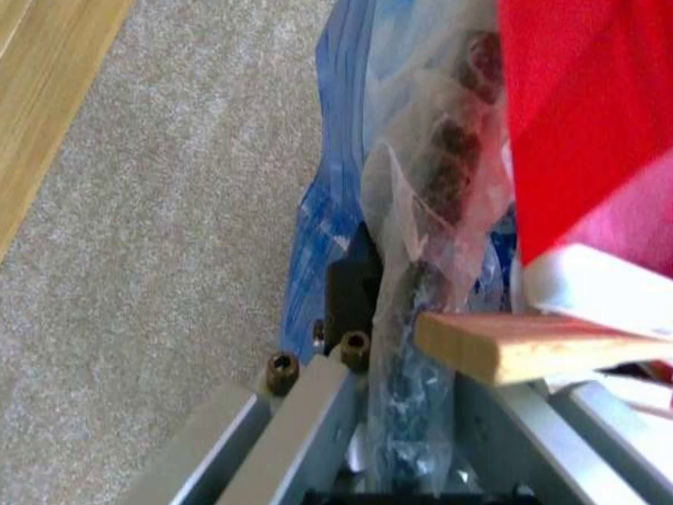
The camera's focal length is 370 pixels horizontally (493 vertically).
The spot at (1, 71) sits 28.5 cm from the camera.
The spot at (299, 411) and the spot at (236, 114) differ in depth, and the closer of them is the spot at (299, 411).
The direct distance between the spot at (230, 208) and the spot at (1, 71) works out to 19.3 cm.
From the spot at (236, 114) to the spot at (179, 129) it is 5.9 cm.
The distance of the spot at (126, 417) from the spot at (190, 376) is about 6.5 cm.
The z-distance from the camera to the spot at (126, 417) is 35.0 cm.
The spot at (190, 376) appears at a camera distance of 36.0 cm.
